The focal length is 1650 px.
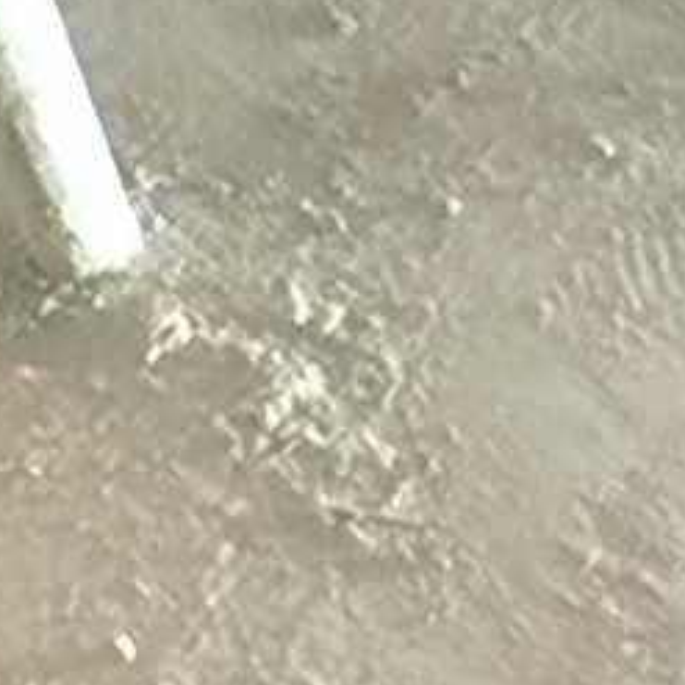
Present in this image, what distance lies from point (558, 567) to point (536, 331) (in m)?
0.115

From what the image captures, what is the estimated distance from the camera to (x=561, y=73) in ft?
2.667

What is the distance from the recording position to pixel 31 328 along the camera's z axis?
2.445 feet

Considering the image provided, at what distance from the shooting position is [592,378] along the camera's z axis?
710 millimetres

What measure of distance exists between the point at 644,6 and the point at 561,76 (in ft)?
0.217

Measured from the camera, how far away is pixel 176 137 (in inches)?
31.80

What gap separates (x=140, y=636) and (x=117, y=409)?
0.348ft

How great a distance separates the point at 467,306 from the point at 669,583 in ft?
0.520

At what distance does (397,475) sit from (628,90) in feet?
0.792

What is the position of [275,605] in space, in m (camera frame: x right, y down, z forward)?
(-0.026, 0.104, 0.661)

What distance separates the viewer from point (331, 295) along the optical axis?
743 millimetres

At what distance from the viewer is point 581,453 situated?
69.3 centimetres

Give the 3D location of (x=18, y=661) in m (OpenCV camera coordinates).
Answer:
(-0.125, 0.123, 0.662)

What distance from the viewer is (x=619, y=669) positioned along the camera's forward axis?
0.634m

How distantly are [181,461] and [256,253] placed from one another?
0.111 m

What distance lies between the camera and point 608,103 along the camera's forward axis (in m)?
0.797

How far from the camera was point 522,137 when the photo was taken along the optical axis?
2.588 ft

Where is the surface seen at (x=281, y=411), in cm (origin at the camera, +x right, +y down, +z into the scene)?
(-2.5, 2.9, 70.9)
